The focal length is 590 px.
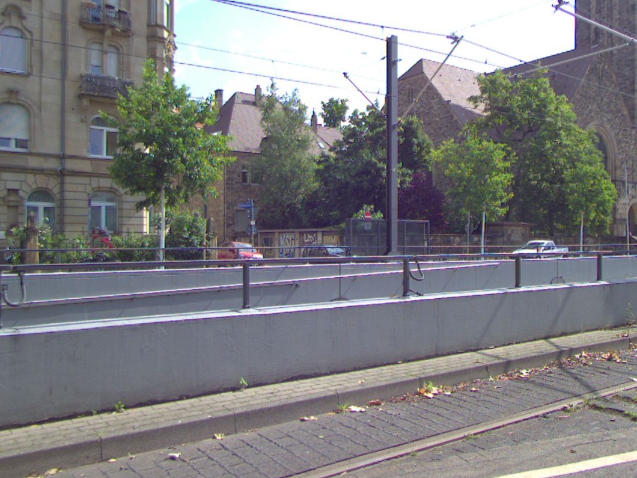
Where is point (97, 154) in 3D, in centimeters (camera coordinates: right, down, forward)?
(-1130, -416, 3042)

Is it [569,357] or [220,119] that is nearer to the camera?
[569,357]

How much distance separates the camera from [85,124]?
3021 cm

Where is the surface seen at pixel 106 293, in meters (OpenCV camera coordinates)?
(-4.35, 1.07, 12.24)

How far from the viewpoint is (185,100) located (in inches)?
914

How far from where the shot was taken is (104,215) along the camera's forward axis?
3131 cm

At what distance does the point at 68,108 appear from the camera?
2965 centimetres

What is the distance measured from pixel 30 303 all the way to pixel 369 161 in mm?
33719

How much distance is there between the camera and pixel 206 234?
27.8 m

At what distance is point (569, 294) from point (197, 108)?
16744 mm

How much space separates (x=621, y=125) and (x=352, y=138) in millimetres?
33752

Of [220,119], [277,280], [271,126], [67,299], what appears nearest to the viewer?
[67,299]

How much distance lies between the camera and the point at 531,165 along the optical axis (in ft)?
147

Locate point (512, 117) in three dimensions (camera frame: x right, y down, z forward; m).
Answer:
(13.75, -8.26, 41.69)

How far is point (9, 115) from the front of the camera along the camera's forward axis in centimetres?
2844

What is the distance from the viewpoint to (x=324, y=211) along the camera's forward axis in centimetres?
5483

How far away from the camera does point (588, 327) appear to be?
844 cm

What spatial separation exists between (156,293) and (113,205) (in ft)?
65.1

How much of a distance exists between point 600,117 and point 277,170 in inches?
1351

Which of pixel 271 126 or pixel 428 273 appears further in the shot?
pixel 271 126

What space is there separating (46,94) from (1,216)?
20.0ft

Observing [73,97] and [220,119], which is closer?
[73,97]

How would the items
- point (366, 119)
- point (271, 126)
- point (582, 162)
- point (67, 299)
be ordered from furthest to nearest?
point (271, 126) → point (366, 119) → point (582, 162) → point (67, 299)
